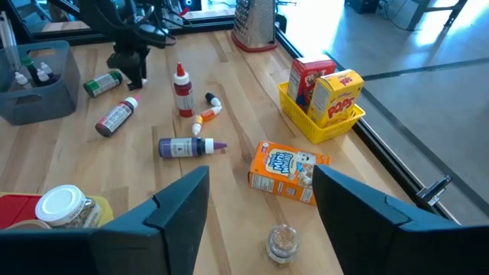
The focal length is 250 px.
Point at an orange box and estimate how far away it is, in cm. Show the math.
Pixel: (283, 165)
Edges: (281, 195), (294, 148)
Size in the image = √((294 − 281)² + (195 − 148)²) = 49 px
Physical size ≈ 8.2 cm
Depth = focal length × physical size / size in the image = 250 × 8.2 / 49 = 41.8 cm
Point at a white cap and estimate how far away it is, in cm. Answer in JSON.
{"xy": [43, 76], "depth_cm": 56.9}
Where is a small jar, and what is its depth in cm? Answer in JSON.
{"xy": [69, 210], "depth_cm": 26.8}
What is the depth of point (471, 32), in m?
2.910
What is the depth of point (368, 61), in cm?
238.9
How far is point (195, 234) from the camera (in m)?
0.084
